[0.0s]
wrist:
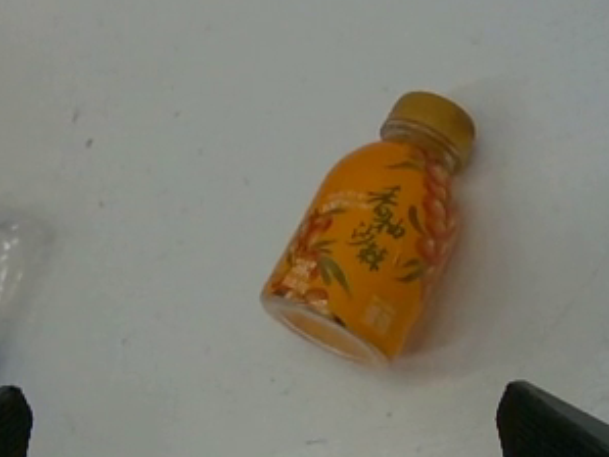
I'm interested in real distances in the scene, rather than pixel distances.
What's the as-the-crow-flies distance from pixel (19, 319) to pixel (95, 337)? 70 mm.
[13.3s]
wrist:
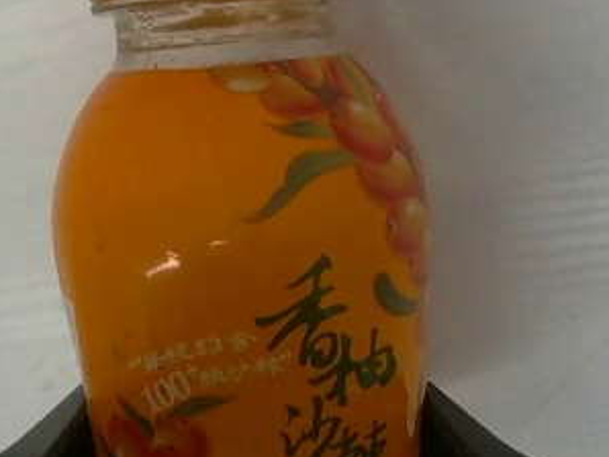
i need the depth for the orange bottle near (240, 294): 108 mm.
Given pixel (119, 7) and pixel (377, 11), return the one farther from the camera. Pixel (377, 11).
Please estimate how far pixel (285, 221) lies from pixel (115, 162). 25 mm.
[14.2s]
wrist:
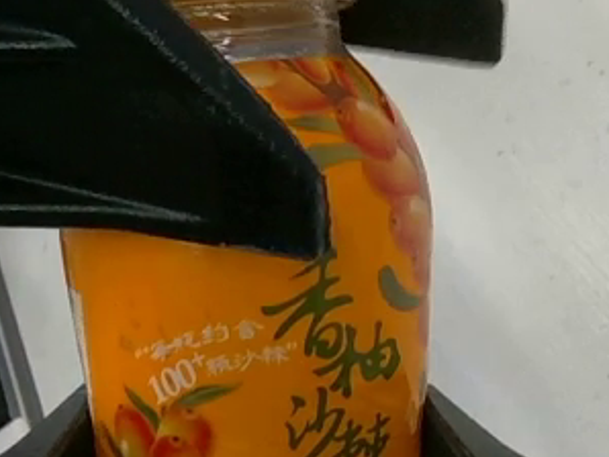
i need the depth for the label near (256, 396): 110 mm.
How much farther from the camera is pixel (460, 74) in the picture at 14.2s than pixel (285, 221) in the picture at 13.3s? 314 mm.
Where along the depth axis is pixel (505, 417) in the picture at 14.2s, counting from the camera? 342 mm.
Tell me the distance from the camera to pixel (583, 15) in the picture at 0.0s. 378 mm.
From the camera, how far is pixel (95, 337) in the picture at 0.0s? 467 mm.
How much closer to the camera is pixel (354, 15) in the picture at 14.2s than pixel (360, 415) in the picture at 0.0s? 215 mm.
